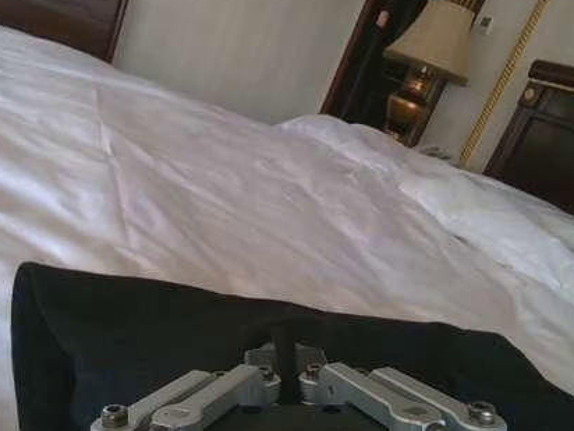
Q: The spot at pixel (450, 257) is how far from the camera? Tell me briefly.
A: 991 millimeters, roughly.
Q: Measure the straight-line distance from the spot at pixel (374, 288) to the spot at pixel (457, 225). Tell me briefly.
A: 573 millimeters
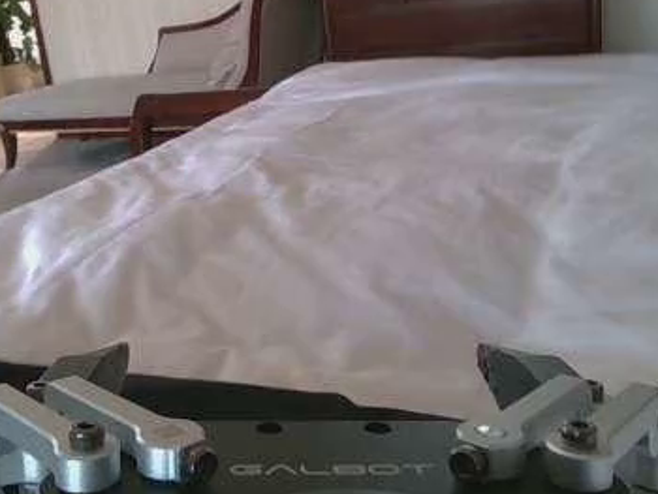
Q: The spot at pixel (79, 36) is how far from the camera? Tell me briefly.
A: 4300 millimeters, roughly.
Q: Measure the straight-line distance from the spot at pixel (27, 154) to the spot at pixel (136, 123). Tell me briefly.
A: 2538 millimeters
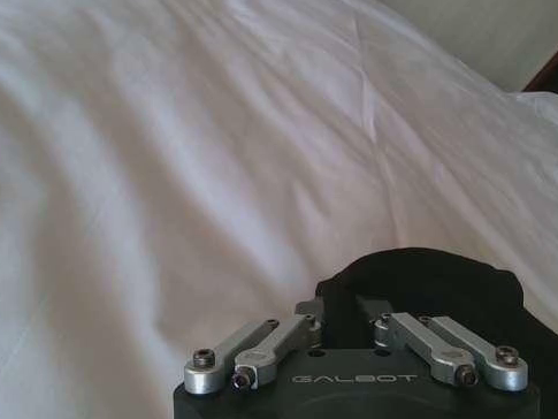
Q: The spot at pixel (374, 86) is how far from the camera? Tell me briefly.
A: 517 millimeters, roughly.
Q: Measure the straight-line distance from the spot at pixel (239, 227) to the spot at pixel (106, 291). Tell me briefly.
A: 80 millimeters
